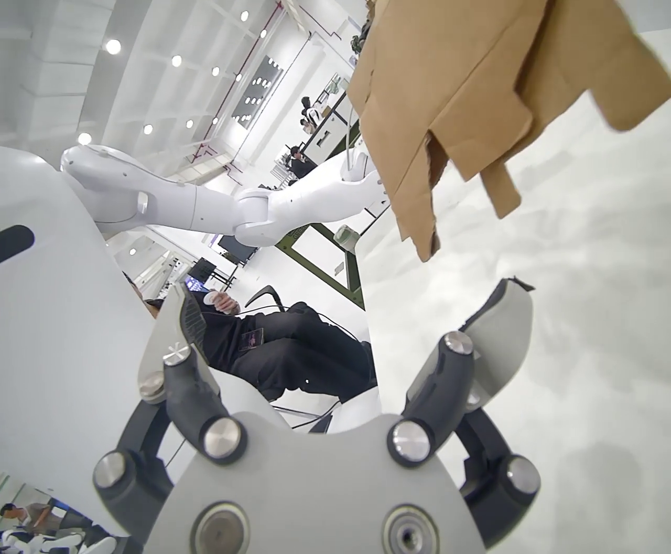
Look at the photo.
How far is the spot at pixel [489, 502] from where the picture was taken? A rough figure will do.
6 centimeters
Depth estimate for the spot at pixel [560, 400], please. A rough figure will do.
18 centimeters
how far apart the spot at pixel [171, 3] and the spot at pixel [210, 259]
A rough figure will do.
424 centimeters
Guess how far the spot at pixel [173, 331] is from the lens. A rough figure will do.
9 centimeters
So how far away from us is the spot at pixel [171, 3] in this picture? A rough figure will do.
350 centimeters
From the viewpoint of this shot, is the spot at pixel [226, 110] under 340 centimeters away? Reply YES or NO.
NO
